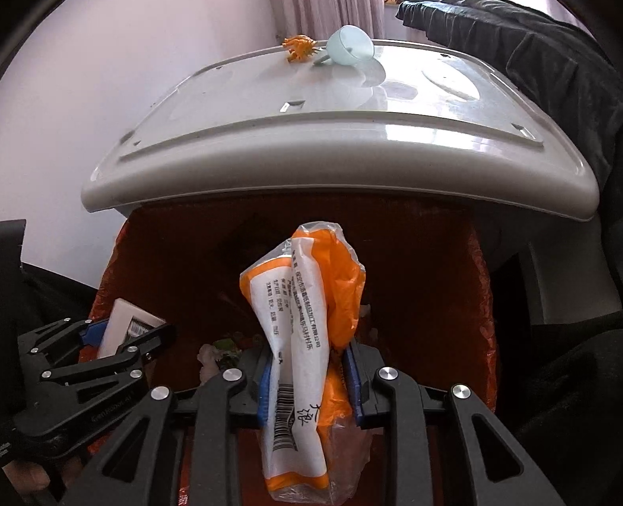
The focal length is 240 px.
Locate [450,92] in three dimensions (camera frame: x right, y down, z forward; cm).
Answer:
(15.2, -18.1, 19.4)

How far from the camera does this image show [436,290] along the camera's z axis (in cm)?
21.1

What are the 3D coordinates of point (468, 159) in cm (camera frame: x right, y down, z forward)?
(10.1, -6.3, 12.5)

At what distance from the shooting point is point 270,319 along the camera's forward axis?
0.313ft

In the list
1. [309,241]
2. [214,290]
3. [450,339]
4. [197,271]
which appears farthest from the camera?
[214,290]

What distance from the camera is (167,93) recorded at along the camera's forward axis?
13.91 inches

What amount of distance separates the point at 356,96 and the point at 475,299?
0.202 metres

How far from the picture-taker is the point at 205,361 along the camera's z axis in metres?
0.359

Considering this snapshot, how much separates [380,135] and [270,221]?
0.128m

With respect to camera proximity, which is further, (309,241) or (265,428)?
(309,241)

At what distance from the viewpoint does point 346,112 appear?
0.174 meters

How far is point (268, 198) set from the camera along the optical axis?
0.201m

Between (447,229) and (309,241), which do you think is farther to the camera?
(447,229)

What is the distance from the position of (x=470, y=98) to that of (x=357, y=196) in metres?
0.191

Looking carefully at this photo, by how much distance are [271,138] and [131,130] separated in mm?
320

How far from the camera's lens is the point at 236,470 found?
1.54 inches

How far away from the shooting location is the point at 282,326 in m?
0.092
